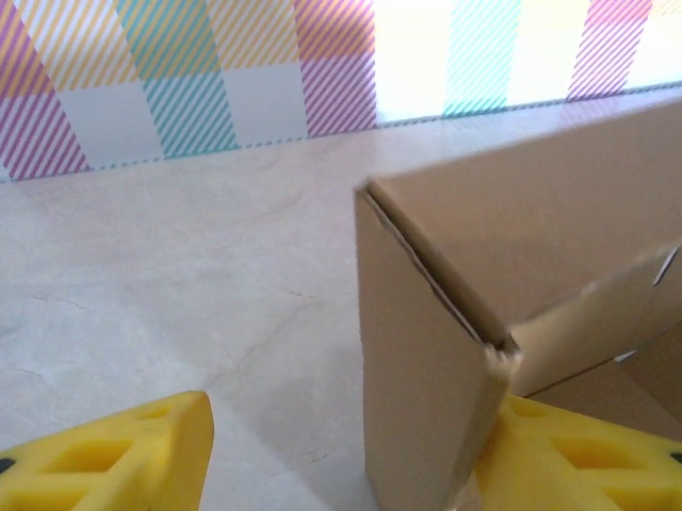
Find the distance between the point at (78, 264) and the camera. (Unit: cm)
Depth: 33.1cm.
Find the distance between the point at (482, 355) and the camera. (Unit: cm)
Depth: 6.4cm.
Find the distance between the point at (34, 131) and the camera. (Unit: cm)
Depth: 45.8cm.
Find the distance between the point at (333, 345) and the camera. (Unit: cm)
Depth: 25.3cm.
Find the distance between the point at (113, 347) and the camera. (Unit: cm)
Depth: 26.2cm.
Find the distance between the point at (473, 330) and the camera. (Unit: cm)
Depth: 6.7cm.
